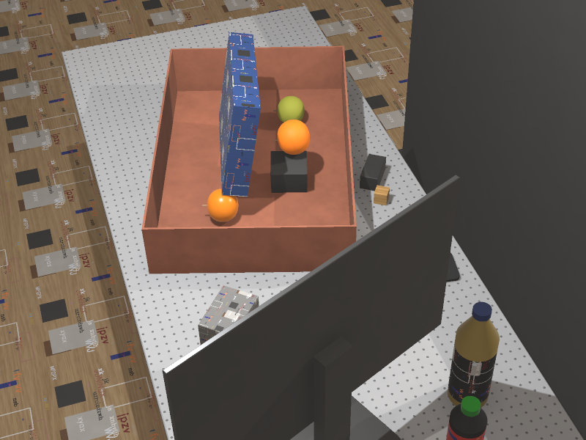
* **the cube @ (381, 195) depth (from camera) (cm):** 202
* **the spot at (198, 41) z-depth (cm):** 249
* **measured distance the spot at (160, 59) to the spot at (370, 270) (cm):** 124
* **Distance (the cube @ (381, 195), the block @ (372, 171)) (cm):** 7
* **the block @ (372, 171) z-depth (cm):** 206
